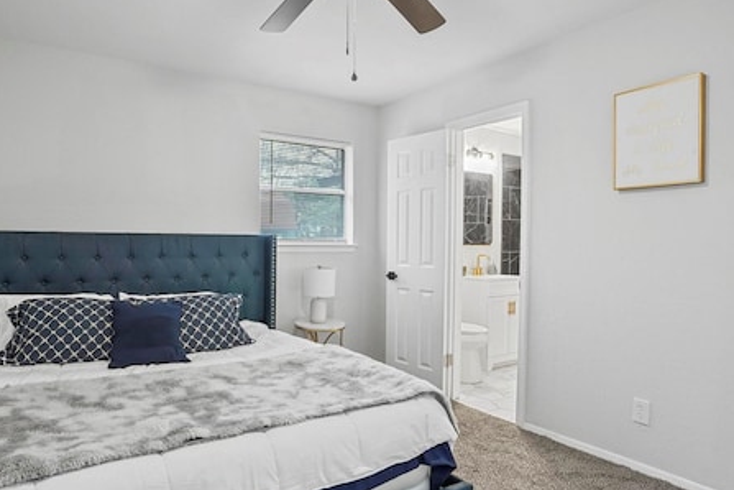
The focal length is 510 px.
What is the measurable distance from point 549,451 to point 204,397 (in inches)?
83.6

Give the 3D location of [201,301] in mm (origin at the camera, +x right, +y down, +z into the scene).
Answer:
(-1035, 353, 3077)

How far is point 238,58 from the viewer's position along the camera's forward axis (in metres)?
3.41

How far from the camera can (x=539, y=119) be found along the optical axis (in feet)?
11.0

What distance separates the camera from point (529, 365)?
11.2 feet

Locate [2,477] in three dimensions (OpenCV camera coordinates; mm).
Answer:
(-935, 596, 1226)

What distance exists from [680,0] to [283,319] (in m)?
3.26

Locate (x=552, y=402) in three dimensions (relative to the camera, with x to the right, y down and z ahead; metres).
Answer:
(1.16, 0.99, 3.27)

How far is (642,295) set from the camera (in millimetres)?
2838

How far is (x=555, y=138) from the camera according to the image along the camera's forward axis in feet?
10.8

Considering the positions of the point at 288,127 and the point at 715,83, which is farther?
the point at 288,127

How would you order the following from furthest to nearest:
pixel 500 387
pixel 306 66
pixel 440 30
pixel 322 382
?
pixel 500 387 > pixel 306 66 > pixel 440 30 > pixel 322 382

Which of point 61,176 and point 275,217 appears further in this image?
point 275,217

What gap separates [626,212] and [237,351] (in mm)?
2326

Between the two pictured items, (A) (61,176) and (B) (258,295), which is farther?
(B) (258,295)

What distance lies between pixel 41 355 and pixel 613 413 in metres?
3.10

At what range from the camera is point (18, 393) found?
1959mm

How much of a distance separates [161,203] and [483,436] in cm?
270

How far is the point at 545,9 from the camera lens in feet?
9.23

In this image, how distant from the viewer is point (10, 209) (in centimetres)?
303

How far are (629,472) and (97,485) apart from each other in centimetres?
265

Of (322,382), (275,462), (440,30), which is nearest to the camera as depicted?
(275,462)

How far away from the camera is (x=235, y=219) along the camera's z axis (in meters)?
3.90
